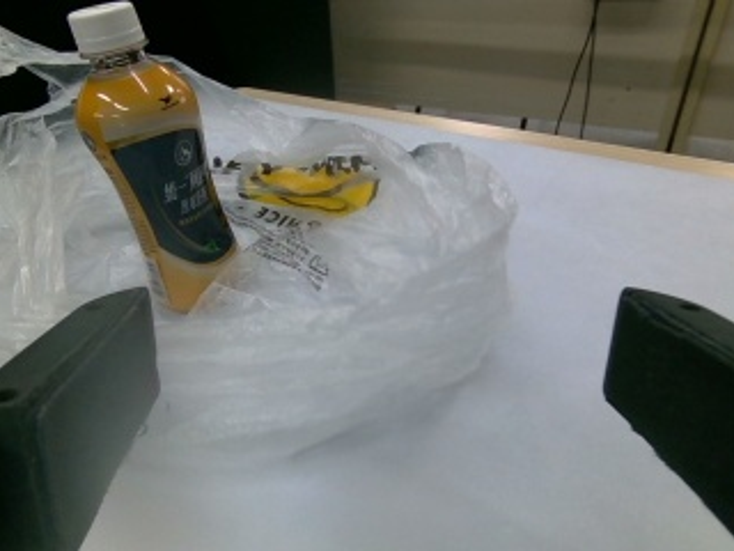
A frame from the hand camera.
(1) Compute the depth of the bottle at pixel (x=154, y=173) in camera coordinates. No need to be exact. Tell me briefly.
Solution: The camera is 24 cm from the bottle at pixel (x=154, y=173).
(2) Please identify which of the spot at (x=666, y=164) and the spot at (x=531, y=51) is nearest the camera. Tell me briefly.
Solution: The nearer one is the spot at (x=666, y=164).
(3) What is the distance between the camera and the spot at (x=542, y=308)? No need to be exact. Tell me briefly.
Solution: Approximately 28 cm.
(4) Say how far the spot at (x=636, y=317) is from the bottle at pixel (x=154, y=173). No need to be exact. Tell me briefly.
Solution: Somewhere around 23 cm.
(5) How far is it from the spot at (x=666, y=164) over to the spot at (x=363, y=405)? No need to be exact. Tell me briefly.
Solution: I'd say 31 cm.
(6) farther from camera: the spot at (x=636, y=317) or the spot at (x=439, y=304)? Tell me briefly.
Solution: The spot at (x=439, y=304), it's more distant.
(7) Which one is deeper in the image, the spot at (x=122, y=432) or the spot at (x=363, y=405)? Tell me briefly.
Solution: Probably the spot at (x=363, y=405).
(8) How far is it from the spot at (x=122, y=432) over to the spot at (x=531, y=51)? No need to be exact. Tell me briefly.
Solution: I get 162 cm.
